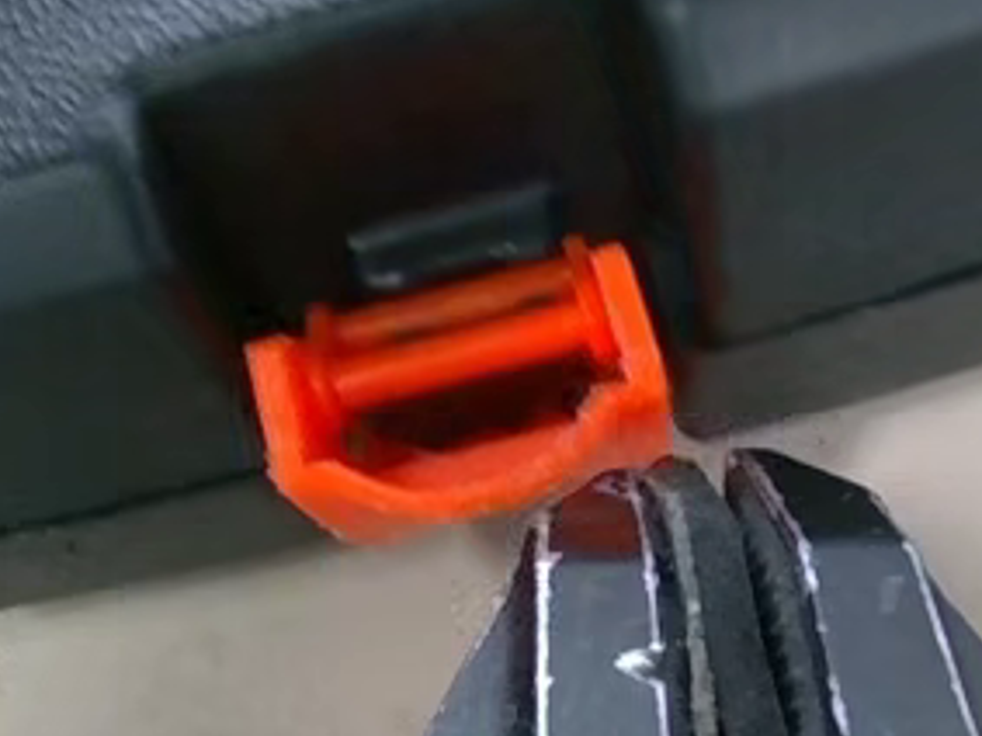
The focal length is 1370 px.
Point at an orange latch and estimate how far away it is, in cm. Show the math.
Pixel: (463, 380)
Endpoints: (265, 451), (657, 345)
Size in pixels = sqrt((657 - 265)^2 + (451 - 345)^2) = 406 px
Physical size ≈ 2.4 cm
Depth = focal length * physical size / size in pixels = 1370 * 2.4 / 406 = 8.1 cm
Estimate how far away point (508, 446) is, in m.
0.086
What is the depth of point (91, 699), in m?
0.117
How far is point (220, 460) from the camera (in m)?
0.095
